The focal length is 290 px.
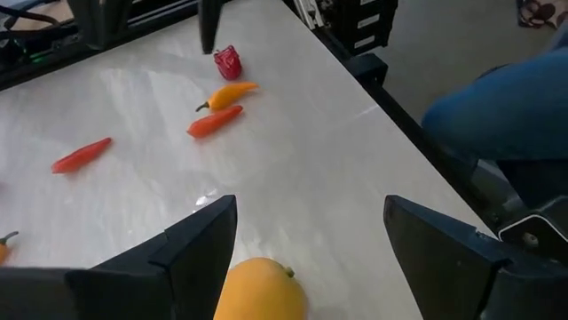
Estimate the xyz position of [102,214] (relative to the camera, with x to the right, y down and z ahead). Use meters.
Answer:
(-0.167, 0.047, 0.259)

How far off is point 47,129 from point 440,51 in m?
1.629

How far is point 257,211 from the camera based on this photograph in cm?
24.4

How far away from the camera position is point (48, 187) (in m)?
0.280

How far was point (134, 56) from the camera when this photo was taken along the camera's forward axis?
369mm

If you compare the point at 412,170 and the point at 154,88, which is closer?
the point at 412,170

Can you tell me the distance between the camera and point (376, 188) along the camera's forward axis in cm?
24.3

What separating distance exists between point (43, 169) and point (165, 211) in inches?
5.98

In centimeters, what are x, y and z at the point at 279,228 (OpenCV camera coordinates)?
(-0.6, 5.4, 23.5)

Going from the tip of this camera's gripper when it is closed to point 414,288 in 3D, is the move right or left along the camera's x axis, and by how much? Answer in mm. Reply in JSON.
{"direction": "right", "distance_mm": 31}

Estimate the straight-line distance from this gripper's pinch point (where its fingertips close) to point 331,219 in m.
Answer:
0.130

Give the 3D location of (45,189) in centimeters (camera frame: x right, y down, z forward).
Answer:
(-23.6, 2.6, 27.9)

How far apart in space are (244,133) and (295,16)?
19.0cm

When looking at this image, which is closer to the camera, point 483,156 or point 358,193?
point 358,193

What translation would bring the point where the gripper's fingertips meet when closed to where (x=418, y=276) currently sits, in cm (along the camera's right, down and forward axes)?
(3.0, 1.6, -2.2)

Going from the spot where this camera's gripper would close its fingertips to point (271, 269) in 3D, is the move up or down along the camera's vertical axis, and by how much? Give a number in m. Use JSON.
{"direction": "down", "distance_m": 0.046}

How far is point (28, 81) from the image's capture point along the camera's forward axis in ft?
1.201

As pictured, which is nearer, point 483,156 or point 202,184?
point 202,184

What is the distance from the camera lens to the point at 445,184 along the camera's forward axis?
237 mm

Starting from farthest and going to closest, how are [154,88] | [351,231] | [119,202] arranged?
[154,88] → [119,202] → [351,231]

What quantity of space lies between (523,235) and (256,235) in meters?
0.185

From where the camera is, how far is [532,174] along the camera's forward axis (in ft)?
1.544

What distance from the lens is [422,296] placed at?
8.6 centimetres

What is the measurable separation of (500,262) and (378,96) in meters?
0.254

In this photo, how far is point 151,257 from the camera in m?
0.061

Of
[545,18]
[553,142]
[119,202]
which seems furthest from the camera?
[545,18]

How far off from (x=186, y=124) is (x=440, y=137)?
17.89 inches
